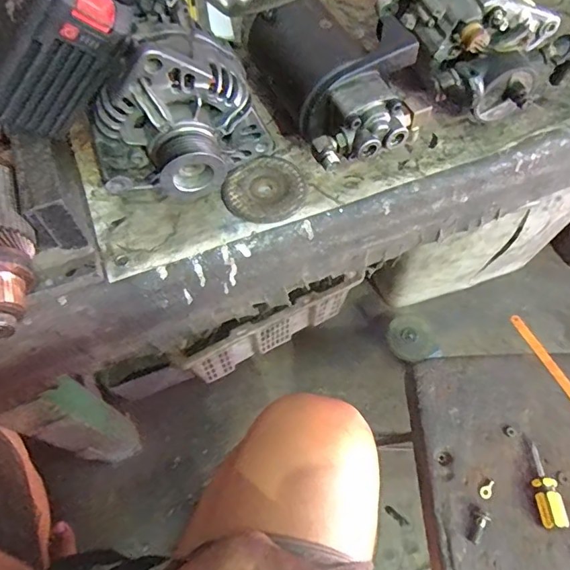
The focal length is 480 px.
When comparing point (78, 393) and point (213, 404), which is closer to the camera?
point (78, 393)

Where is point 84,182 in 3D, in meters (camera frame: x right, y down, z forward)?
(-0.222, -0.115, 0.548)

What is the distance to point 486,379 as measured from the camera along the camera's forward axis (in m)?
0.52

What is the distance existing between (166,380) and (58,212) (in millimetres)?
588

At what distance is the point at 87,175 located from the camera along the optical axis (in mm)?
553

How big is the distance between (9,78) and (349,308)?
859 millimetres

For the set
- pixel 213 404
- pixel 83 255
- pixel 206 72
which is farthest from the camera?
pixel 213 404

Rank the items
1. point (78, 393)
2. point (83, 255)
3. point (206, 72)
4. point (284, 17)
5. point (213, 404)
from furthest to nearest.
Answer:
point (213, 404) > point (78, 393) > point (284, 17) > point (83, 255) > point (206, 72)

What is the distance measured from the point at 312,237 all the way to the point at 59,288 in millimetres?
262

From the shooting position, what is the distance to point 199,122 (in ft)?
1.50

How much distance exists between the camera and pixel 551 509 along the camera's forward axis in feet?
1.44

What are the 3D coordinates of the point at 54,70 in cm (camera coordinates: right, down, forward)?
(-18.7, -17.6, 39.8)

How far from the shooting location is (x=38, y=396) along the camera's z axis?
1.923 ft

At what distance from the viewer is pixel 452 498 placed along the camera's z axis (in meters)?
0.46

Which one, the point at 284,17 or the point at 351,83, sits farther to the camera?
the point at 284,17

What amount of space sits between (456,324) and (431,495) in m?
0.68

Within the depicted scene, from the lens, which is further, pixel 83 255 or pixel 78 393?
pixel 78 393

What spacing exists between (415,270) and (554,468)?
19.14 inches

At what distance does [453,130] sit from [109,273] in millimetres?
446

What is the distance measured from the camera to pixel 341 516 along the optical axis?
1.261ft

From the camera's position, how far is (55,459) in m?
0.93

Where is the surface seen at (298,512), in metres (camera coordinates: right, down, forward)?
(0.011, 0.174, 0.379)

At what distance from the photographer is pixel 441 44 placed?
52.5cm
